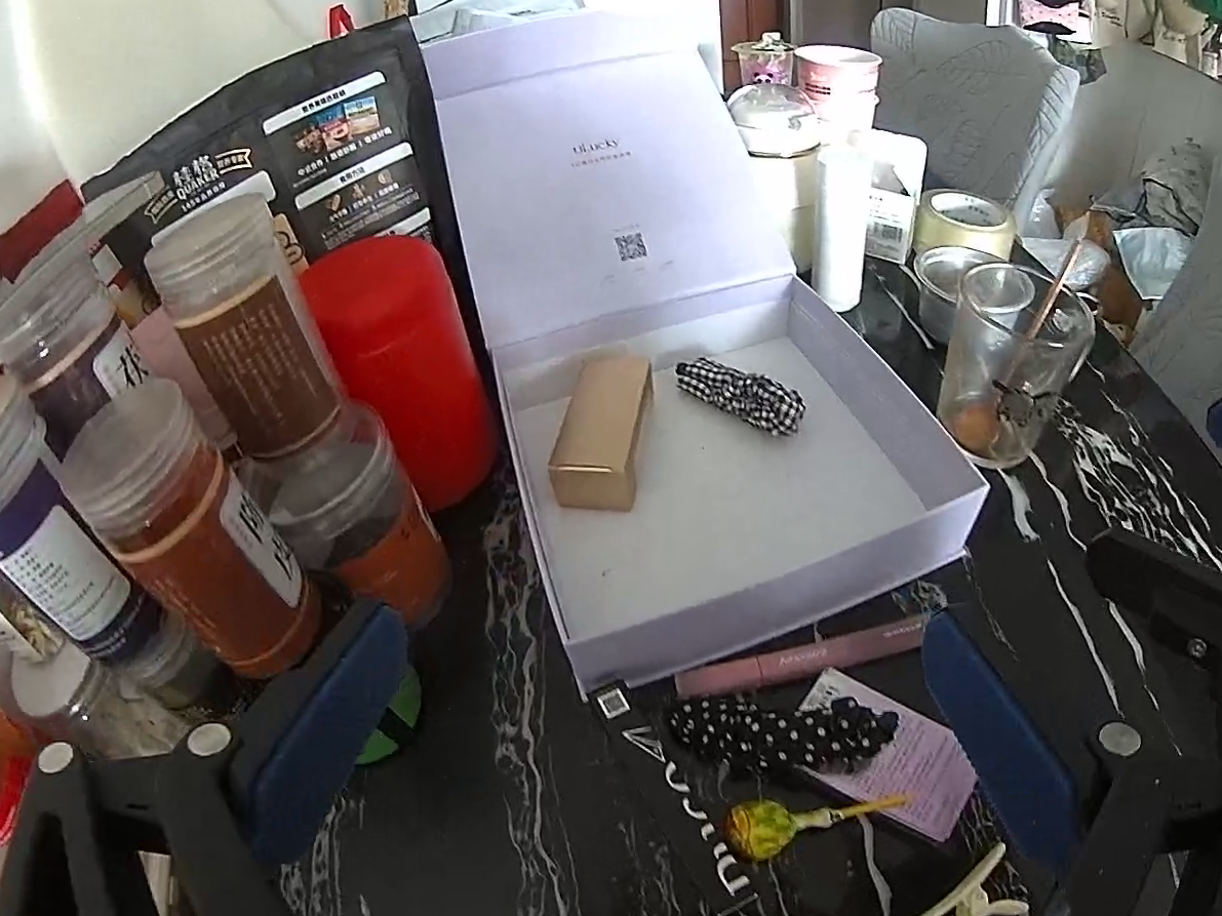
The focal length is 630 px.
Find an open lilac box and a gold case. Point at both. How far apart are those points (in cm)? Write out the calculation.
Open lilac box: pixel (867, 559), depth: about 28.3 cm
Gold case: pixel (602, 431), depth: about 36.0 cm
Gap across the image: about 14.4 cm
Depth gap = 36.0 - 28.3 = 7.7 cm
Total distance = sqrt(gap across the image^2 + depth gap^2) = sqrt(14.4^2 + 7.7^2) = 16.3 cm
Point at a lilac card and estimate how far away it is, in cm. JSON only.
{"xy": [908, 769], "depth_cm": 22.8}
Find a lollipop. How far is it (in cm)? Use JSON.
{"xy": [764, 831], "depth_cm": 21.1}
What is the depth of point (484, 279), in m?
0.41
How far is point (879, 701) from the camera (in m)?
0.26
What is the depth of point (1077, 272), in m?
1.55
